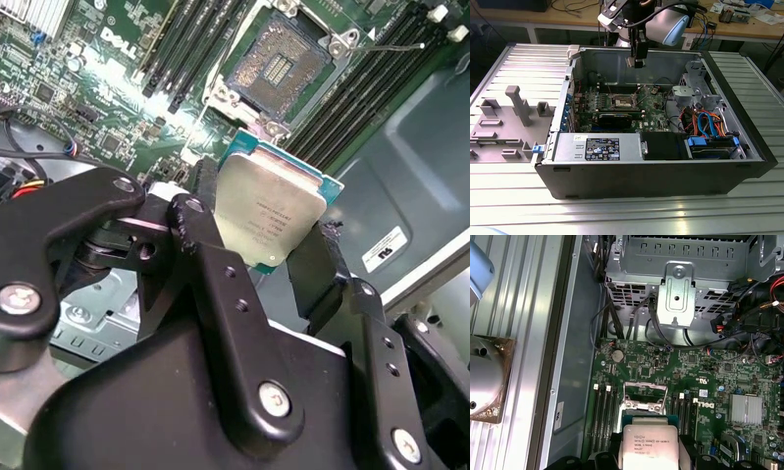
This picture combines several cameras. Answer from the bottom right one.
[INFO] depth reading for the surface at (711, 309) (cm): 31.6
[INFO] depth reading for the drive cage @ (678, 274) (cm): 25.4
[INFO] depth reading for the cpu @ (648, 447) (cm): 13.7
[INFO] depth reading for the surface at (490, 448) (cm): 34.9
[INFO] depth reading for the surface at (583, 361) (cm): 27.9
